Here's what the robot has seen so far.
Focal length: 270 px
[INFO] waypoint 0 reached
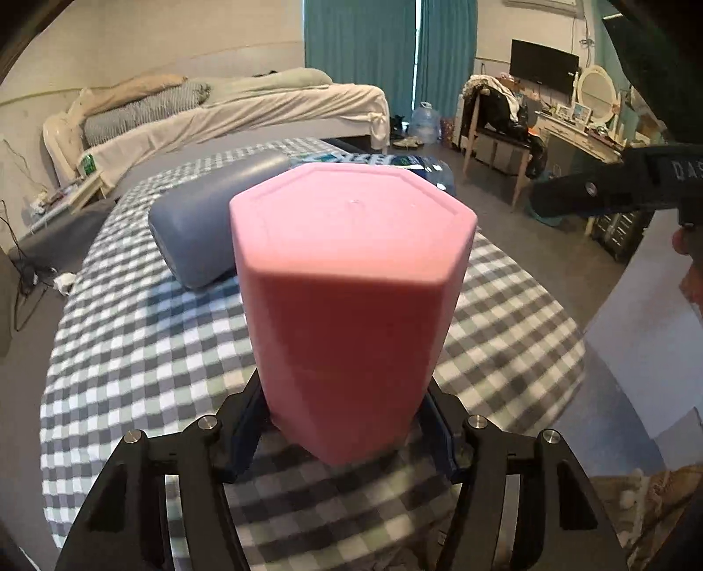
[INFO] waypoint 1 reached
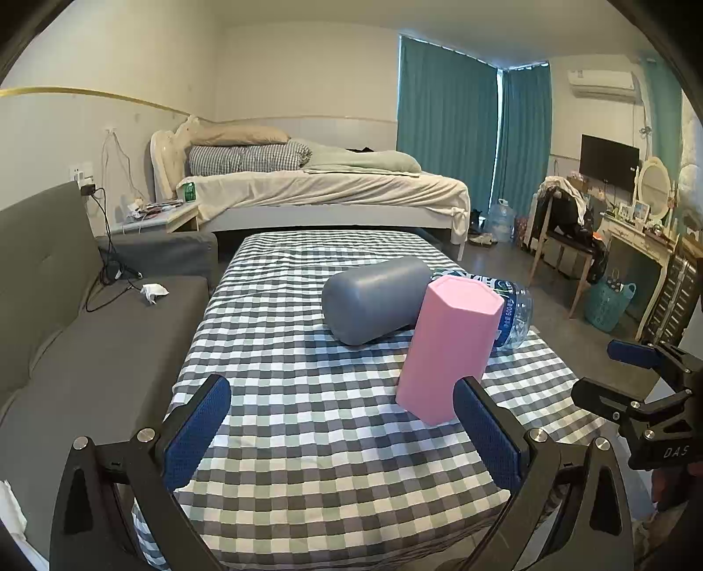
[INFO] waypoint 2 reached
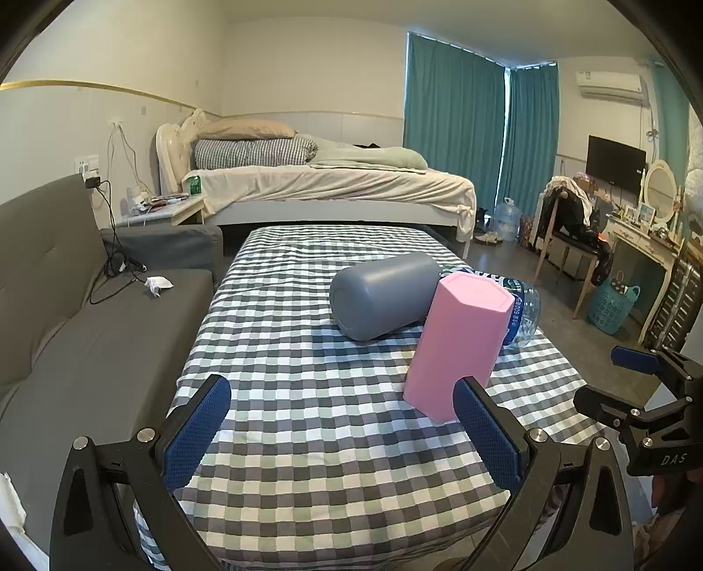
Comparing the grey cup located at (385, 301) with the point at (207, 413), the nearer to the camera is the point at (207, 413).
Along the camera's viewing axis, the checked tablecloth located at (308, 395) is 7.7 inches out.
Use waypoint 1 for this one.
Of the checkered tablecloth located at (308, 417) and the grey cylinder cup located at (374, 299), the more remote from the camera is the grey cylinder cup.
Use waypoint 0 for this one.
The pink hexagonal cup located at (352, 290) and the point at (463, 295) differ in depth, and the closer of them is the pink hexagonal cup located at (352, 290).
